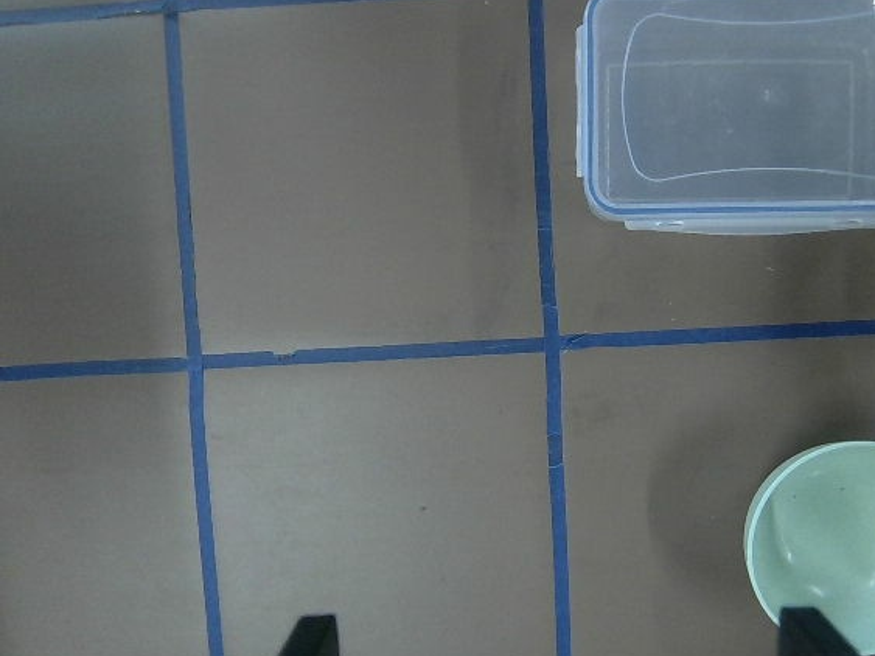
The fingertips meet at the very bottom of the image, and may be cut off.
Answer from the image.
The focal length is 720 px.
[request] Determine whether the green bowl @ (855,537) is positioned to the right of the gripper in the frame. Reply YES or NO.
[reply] YES
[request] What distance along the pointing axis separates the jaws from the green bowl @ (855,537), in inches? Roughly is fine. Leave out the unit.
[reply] 13
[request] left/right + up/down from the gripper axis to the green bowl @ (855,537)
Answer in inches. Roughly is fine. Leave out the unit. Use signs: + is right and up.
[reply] (9, -4)
